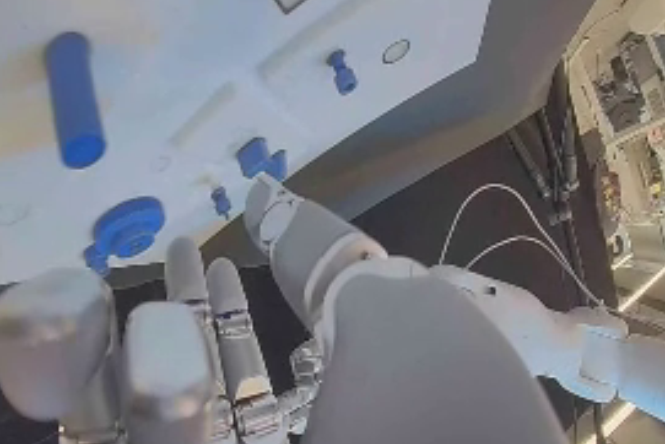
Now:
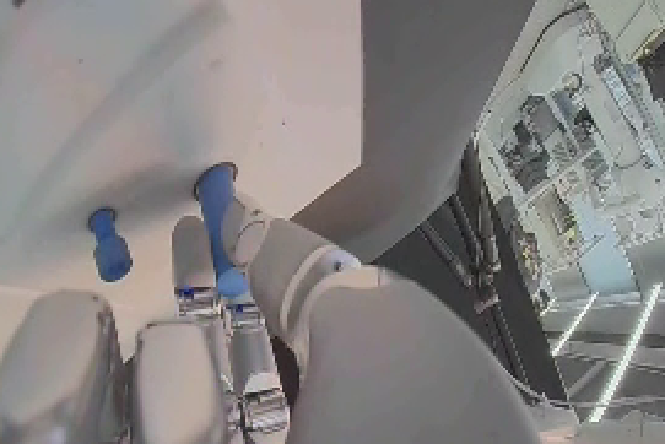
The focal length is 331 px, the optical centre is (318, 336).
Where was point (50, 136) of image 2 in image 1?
[332, 0]
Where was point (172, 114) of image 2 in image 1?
[388, 6]
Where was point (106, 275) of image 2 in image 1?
[340, 88]
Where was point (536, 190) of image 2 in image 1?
[626, 132]
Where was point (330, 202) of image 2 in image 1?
[446, 87]
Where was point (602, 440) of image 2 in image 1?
[643, 350]
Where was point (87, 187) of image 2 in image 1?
[333, 35]
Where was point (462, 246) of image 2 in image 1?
[544, 159]
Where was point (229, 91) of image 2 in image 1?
[417, 0]
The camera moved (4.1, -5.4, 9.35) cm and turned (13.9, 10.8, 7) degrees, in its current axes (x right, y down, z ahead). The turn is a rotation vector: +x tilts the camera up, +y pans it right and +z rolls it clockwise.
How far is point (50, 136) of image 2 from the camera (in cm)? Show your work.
Same point in image 1: (332, 0)
Lens distortion: too large to triangulate
Depth ~ 7.0 cm
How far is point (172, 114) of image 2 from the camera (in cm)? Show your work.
Same point in image 1: (388, 6)
Lens distortion: too large to triangulate
Depth ~ 9.7 cm
